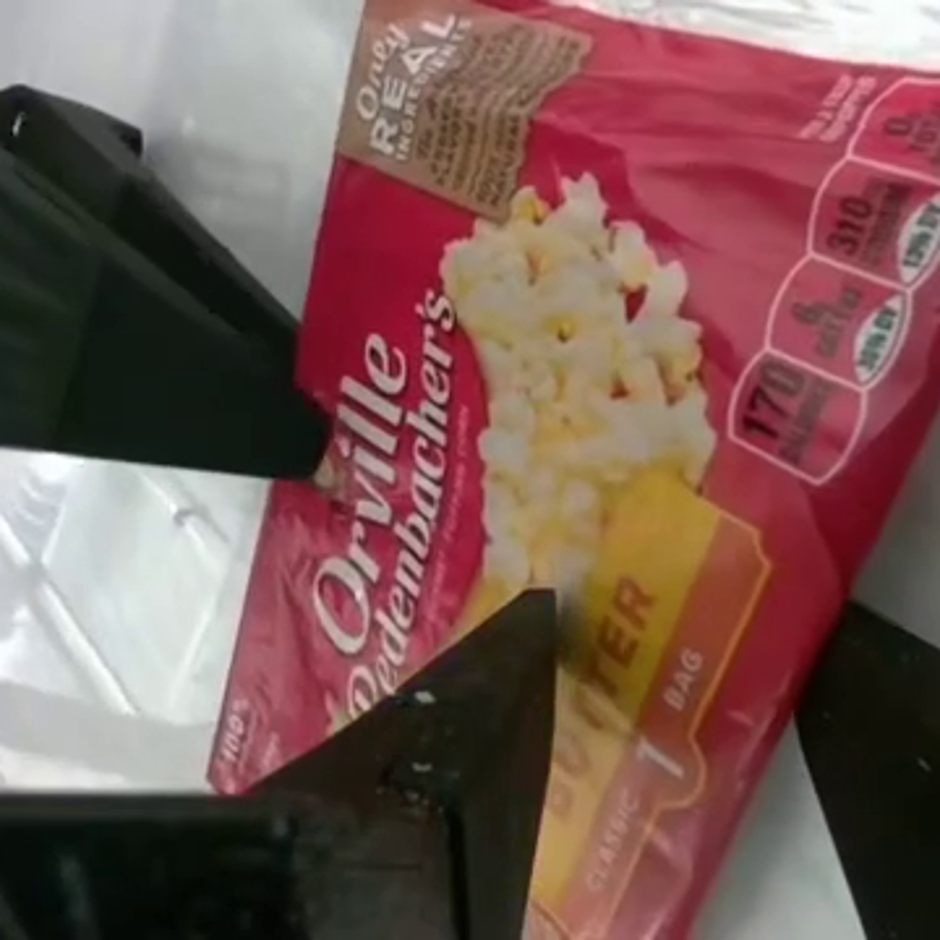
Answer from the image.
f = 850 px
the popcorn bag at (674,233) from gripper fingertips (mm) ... 48
